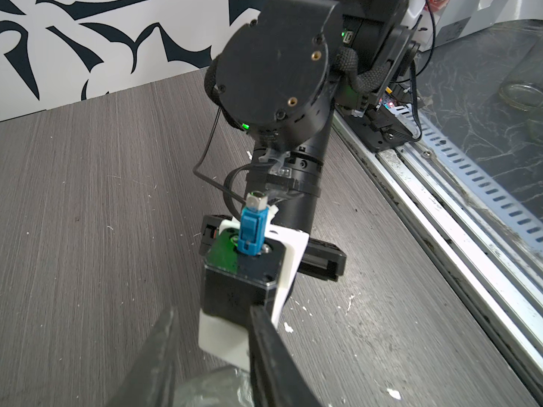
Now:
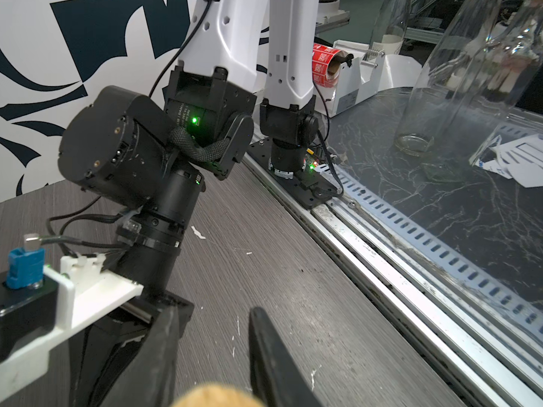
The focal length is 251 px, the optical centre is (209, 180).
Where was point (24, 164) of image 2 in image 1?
[89, 69]
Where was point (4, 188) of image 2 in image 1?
[71, 91]
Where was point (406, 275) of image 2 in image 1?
[471, 234]
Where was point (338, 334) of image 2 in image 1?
[382, 272]
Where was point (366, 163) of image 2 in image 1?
[455, 111]
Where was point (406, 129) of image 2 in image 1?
[520, 76]
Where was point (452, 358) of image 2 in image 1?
[499, 315]
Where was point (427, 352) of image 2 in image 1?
[472, 305]
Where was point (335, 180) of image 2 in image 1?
[414, 125]
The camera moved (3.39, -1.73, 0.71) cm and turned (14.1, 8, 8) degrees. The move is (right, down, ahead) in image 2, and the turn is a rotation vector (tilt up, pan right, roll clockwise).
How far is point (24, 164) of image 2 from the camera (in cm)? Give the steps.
In image 1: (89, 69)
Lens distortion: small, but non-square pixels can throw off triangulation
Depth ≈ 53.6 cm
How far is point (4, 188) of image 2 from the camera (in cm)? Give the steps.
In image 1: (71, 91)
Lens distortion: small
With the camera's turn undone = (71, 91) rotated by (-14.1, -8, -8) degrees = (22, 174)
Disparity in x = 22 - 4 = 18 px
Pixels from centre = 22 - 209 = -187 px
Depth = (focal length × move right - pixels from centre × move ahead) / disparity = (251 × 3.39 - (-187) × 0.71) / 18 = (850.89 - (-132.77)) / 18 = 983.66 / 18 = 54.6 cm
